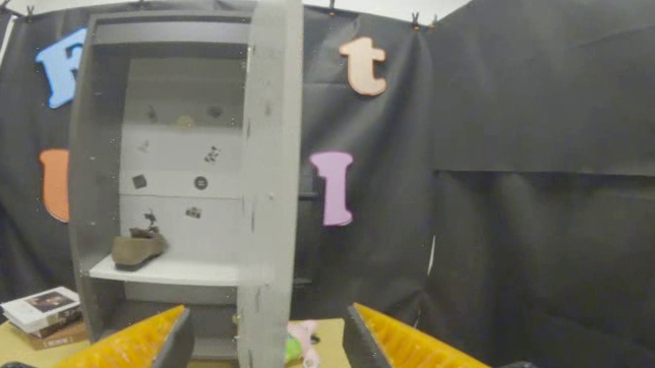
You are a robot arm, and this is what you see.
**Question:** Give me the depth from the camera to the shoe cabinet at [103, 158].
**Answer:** The depth is 653 mm.

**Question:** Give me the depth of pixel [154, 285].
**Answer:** The depth is 788 mm.

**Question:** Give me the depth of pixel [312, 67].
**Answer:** The depth is 1190 mm.

